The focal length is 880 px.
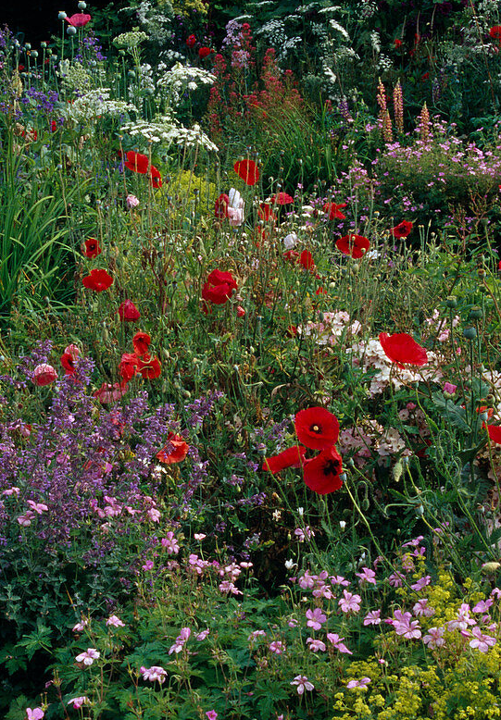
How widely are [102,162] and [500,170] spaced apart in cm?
280

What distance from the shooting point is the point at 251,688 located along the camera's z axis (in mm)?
2353

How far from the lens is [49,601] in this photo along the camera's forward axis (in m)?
2.54

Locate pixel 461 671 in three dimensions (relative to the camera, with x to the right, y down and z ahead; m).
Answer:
(0.49, 0.72, 2.01)

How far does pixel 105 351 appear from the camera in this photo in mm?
4059

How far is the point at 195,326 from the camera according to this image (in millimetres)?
4074

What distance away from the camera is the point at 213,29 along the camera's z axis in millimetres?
11754

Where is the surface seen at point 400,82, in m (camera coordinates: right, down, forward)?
(1.47, -2.71, 8.85)

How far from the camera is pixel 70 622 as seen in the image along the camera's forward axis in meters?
2.53

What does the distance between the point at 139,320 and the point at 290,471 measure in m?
1.24

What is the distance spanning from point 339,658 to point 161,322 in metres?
2.06

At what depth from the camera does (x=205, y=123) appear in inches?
338

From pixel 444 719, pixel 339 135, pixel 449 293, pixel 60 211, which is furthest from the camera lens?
pixel 339 135

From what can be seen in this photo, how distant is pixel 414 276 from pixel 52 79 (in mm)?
5148

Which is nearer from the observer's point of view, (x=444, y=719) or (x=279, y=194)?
(x=444, y=719)

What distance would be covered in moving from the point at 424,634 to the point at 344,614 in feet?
0.72

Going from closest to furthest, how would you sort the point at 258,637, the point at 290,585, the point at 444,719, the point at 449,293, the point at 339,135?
the point at 444,719
the point at 258,637
the point at 290,585
the point at 449,293
the point at 339,135

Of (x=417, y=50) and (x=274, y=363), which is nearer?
(x=274, y=363)

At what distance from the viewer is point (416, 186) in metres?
6.65

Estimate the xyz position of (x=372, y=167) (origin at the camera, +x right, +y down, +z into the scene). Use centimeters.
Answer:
(95, -150, 700)

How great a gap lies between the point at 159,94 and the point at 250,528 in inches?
159

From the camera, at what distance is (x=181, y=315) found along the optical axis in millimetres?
4267
